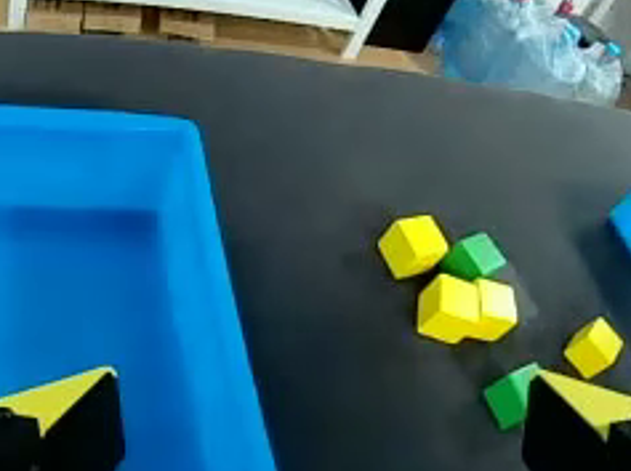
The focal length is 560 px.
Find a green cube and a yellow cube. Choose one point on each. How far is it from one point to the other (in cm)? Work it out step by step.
Green cube: pixel (475, 256), depth: about 37.7 cm
Yellow cube: pixel (411, 243), depth: about 36.4 cm
Gap in the image plane: about 4.9 cm
Depth gap = 37.7 - 36.4 = 1.3 cm
Total distance = sqrt(gap in the image plane^2 + depth gap^2) = sqrt(4.9^2 + 1.3^2) = 5.1 cm
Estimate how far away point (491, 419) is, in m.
0.325
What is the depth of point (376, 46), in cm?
201.6
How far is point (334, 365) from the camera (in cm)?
31.2
